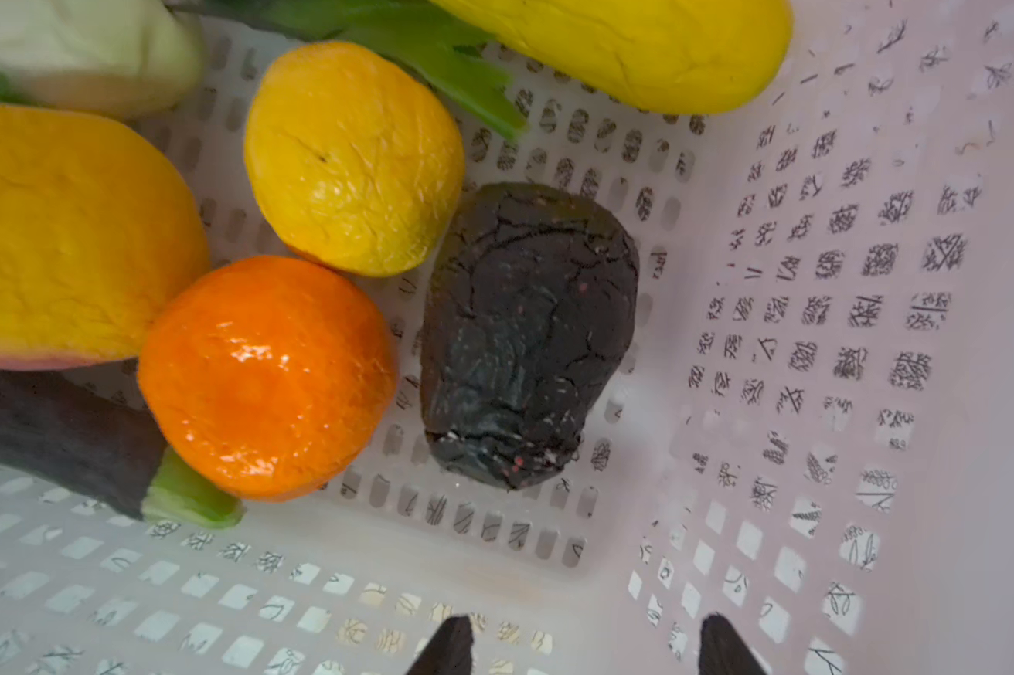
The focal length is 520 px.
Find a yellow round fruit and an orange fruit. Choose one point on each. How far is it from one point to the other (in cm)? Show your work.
Yellow round fruit: at (354, 148), depth ≈ 12.6 cm
Orange fruit: at (266, 357), depth ≈ 12.5 cm
Difference in the image plane ≈ 5.2 cm
Depth difference = 12.6 − 12.5 = 0.1 cm
Total distance = √(difference in the image plane² + depth difference²) = √(5.2² + 0.1²) = 5.2 cm
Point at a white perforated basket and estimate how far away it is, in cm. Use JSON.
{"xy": [859, 332], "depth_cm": 10.7}
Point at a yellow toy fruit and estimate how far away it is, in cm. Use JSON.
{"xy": [29, 242], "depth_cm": 11.2}
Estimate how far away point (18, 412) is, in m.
0.137
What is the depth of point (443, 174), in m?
0.142
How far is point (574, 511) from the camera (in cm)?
17.9
